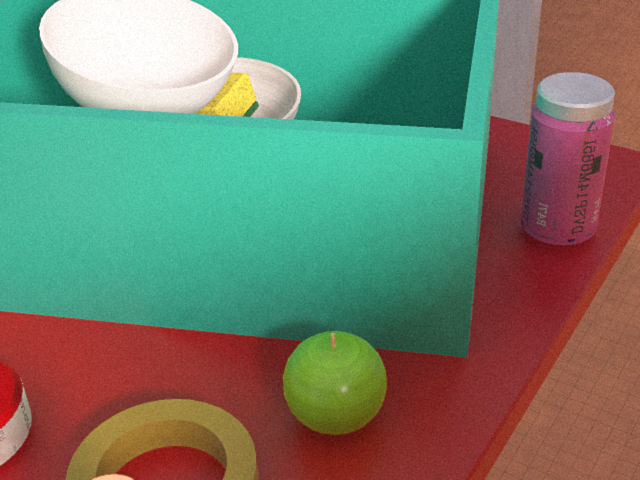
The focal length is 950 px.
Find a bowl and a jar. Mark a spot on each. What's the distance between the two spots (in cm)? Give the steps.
Bowl: pixel (138, 53), depth ≈ 76.7 cm
Jar: pixel (567, 158), depth ≈ 69.7 cm
Gap across the image ≈ 34.0 cm
Depth gap = 76.7 − 69.7 = 7.0 cm
Straight-line distance = √(gap across the image² + depth gap²) = √(34.0² + 7.0²) = 34.7 cm
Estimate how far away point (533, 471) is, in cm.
140.4
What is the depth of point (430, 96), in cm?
86.0
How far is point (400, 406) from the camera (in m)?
0.616
